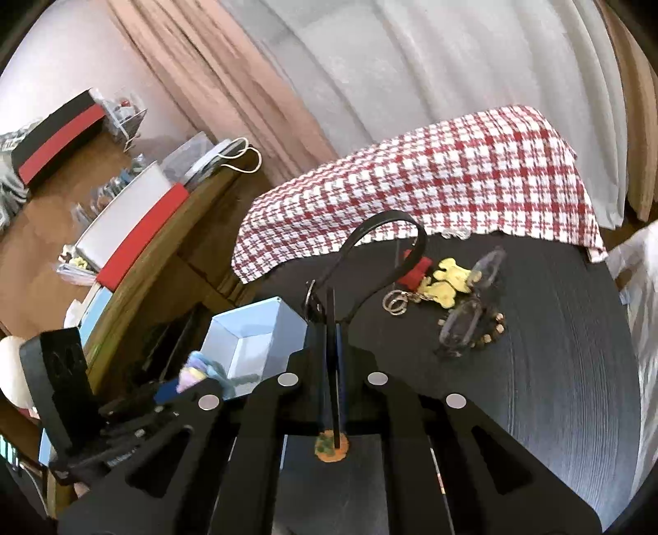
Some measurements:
Estimate depth: point (219, 94). Use cm. Just the number. Answer: 60.9
which of point (484, 138) and point (378, 137) does the camera see from farther away Answer: point (378, 137)
Which one is deeper in the image, point (524, 174) or point (129, 363)? Answer: point (129, 363)
I'd like the distance from the camera to point (539, 241). Use cm. Just the number. Answer: 23.9
Give the 3D distance separating point (484, 138) and point (129, 363). Use cm. Just the number. Answer: 68.0
Tell me how far into the scene point (395, 336) sits, measured from the camera. Use cm. Just the number. Answer: 27.4
